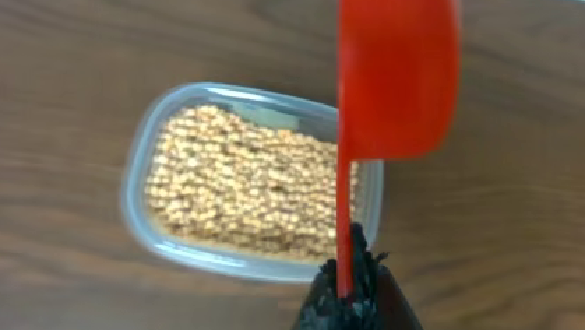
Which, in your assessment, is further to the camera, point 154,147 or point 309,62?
point 309,62

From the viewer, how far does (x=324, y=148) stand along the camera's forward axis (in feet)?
1.104

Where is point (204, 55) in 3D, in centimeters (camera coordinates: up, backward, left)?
(9.6, -40.3, 7.6)

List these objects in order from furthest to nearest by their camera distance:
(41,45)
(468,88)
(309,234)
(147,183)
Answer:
(468,88)
(41,45)
(309,234)
(147,183)

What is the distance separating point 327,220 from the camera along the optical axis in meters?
0.321

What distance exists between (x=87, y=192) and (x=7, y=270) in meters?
0.070

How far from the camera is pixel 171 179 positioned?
0.993ft

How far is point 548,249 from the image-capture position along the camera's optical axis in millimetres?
379

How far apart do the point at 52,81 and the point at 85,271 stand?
155mm

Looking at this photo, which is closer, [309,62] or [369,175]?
[369,175]

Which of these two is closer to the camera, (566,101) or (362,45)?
(362,45)

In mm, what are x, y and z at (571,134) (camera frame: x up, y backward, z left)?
(29, -421, -278)

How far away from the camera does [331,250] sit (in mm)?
311

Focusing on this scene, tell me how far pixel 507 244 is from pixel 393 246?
0.104 meters

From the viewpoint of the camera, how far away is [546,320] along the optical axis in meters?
0.359

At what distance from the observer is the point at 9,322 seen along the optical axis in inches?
12.81

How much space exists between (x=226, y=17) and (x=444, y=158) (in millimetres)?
236

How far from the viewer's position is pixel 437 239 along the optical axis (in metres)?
0.373

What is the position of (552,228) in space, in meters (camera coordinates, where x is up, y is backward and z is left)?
(-0.058, -0.386, -0.234)

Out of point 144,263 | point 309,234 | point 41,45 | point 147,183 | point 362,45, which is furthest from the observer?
point 41,45

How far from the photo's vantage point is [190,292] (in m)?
0.341

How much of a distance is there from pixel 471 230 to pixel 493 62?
0.179m

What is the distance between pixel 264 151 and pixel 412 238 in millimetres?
145
